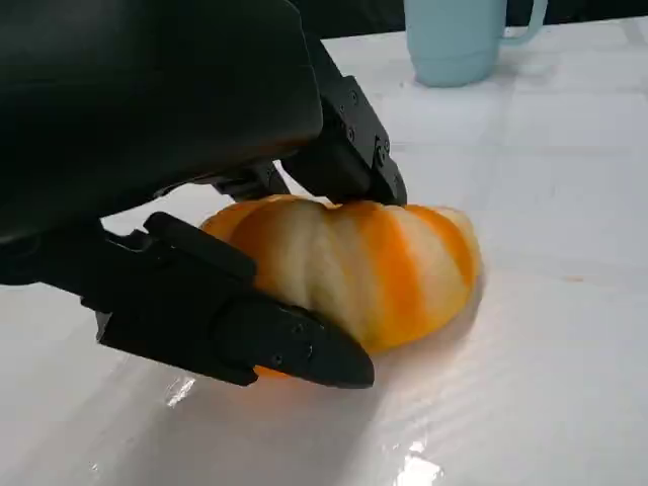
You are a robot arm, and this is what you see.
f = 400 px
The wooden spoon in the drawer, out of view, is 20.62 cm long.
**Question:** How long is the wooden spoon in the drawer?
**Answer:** 20.62 cm

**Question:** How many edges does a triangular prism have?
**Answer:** A triangular prism has nine edges.

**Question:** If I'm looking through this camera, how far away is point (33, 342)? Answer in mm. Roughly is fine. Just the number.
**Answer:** 185

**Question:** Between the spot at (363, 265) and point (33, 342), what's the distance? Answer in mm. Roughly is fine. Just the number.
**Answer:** 165

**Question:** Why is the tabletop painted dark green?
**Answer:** The tabletop isn't dark green; it's white.

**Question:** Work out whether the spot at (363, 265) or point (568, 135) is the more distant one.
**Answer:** point (568, 135)

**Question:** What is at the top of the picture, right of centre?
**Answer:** It is a light blue mug with a handle.

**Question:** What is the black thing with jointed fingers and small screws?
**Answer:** A robot gripper

